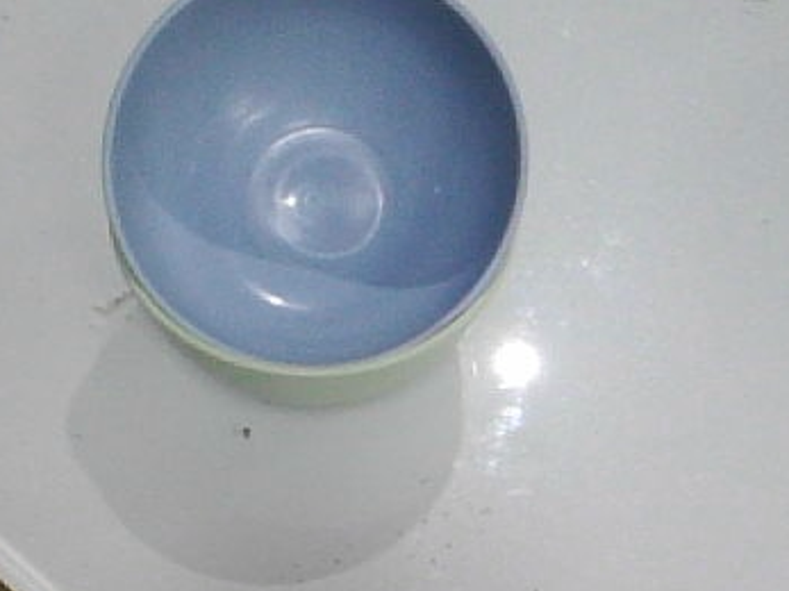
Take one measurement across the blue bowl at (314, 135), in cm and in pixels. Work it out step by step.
Physical size ≈ 13.1 cm
Edge pixels: (105, 163), (521, 163)
Apparent size = 521 − 105 = 416 px
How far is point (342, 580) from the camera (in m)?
0.368
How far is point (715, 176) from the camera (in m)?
0.443
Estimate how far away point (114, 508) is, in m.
0.381
